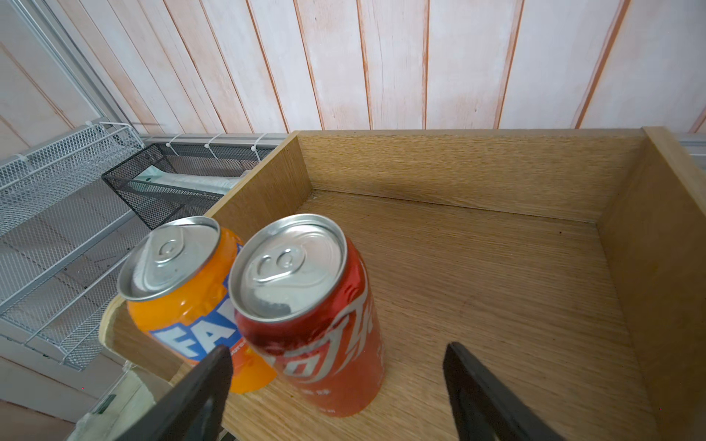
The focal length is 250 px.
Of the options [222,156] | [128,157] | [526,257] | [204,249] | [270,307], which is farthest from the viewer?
[128,157]

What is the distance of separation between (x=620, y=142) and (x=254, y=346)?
271 millimetres

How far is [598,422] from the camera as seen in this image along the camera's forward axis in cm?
13.5

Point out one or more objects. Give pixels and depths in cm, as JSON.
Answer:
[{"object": "red can", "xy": [305, 298], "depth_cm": 9.6}]

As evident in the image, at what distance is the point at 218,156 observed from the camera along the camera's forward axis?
0.424 m

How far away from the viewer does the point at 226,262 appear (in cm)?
12.9

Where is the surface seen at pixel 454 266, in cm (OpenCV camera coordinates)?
(10.6, 4.2, 22.0)

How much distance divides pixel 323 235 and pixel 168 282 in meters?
0.075

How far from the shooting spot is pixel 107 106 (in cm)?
52.1

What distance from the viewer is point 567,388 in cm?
14.7

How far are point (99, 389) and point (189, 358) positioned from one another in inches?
29.07

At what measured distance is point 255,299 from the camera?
102 millimetres

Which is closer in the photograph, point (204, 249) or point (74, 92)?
point (204, 249)

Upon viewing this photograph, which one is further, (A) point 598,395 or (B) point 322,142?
(B) point 322,142

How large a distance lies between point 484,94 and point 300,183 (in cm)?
22.7

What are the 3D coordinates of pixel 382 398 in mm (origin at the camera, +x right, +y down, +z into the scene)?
(31, 113, 164)

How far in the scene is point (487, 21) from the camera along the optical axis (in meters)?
0.221

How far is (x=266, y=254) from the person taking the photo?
115 millimetres
